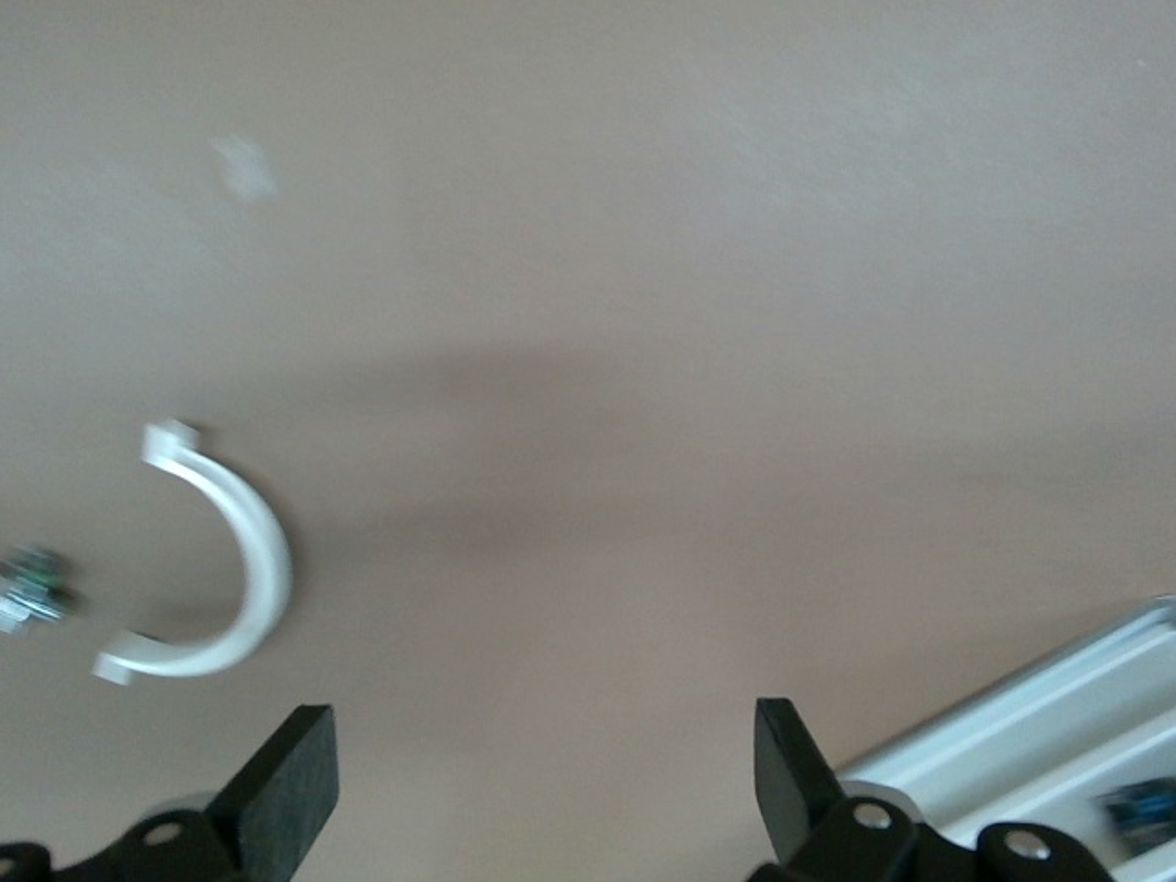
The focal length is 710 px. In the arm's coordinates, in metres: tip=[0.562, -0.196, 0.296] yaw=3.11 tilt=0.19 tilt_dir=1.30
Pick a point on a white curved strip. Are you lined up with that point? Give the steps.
White curved strip: pixel (169, 445)
Going straight down, the gripper lands at: (598, 418)
Error right in the picture ≈ -0.275 m
Error up in the picture ≈ -0.012 m
Picture right, in the arm's axes = (cos(yaw), sin(yaw)) = (cos(3.11), sin(3.11)) = (-1.000, 0.032)
Picture up, in the arm's axes = (-sin(yaw), cos(yaw)) = (-0.032, -1.000)
Move = error right · picture right + error up · picture up = -0.275 · (-1.000, 0.032) + (-0.012) · (-0.032, -1.000) = (0.275, 0.003) m
Target = tip + move = (0.562, -0.196) + (0.275, 0.003) = (0.837, -0.193) m
Length of the move = √(0.275² + 0.003²) = 0.275 m
Lined up (within 0.02 m)? 0.275 ≥ 0.02, so no
